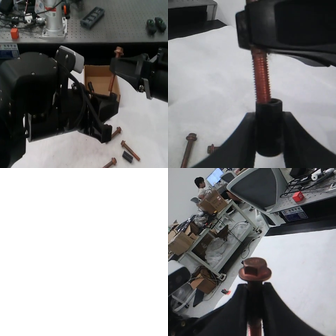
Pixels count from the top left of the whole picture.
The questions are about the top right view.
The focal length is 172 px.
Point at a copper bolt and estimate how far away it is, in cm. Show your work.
Pixel: (260, 75)
Opposite edges: (258, 48), (264, 103)
Size in pixels = sqrt((264 - 258)^2 + (103 - 48)^2) = 55 px
True size ≈ 3.4 cm
Depth = focal length * true size / size in pixels = 172 * 3.4 / 55 = 10.6 cm
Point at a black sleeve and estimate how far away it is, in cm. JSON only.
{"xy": [268, 117], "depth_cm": 10.3}
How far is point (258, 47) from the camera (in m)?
0.100
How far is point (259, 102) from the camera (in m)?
0.107
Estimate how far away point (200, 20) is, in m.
0.715
